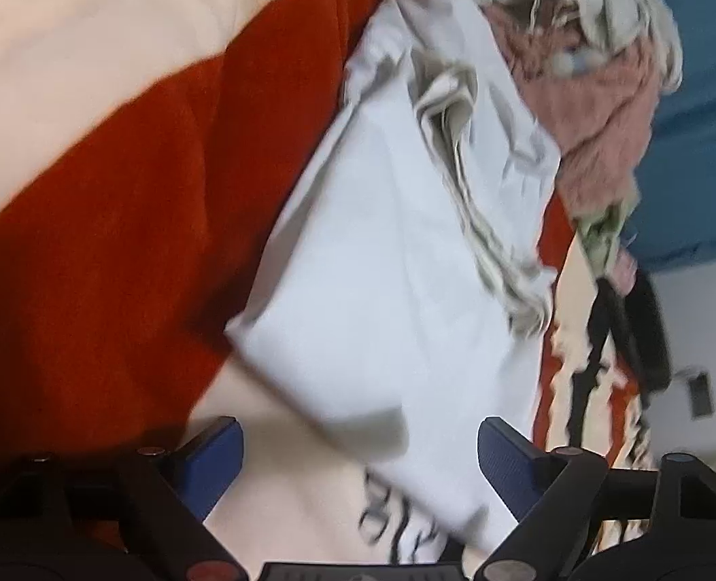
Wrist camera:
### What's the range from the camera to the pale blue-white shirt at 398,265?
The camera's distance to the pale blue-white shirt at 398,265 comes out to 20.8 centimetres.

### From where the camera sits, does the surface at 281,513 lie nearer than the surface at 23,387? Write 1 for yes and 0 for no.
0

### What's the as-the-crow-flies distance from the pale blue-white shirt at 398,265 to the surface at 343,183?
Going straight from the pale blue-white shirt at 398,265 to the surface at 343,183 covers 4.2 centimetres.

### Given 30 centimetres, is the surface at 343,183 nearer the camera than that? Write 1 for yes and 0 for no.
1

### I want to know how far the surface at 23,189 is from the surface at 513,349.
The surface at 513,349 lies at a distance from the surface at 23,189 of about 30.8 centimetres.

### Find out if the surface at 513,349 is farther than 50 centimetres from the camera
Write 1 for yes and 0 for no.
0

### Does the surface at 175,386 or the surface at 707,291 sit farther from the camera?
Of the surface at 175,386 and the surface at 707,291, the one sitting further away is the surface at 707,291.

